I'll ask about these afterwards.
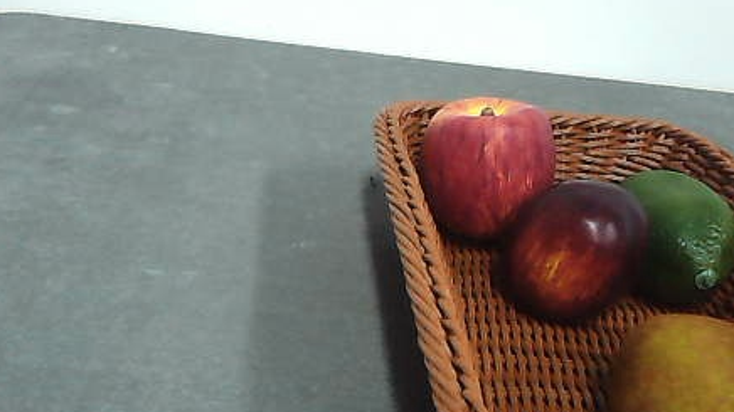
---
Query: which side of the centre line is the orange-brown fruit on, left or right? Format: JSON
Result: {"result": "right"}
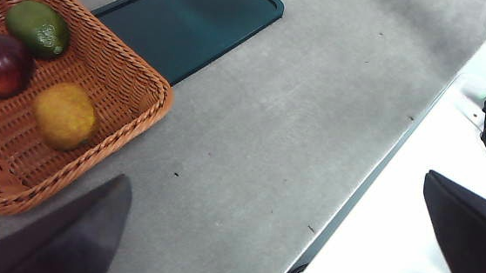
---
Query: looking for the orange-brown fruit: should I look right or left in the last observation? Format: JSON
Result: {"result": "left"}
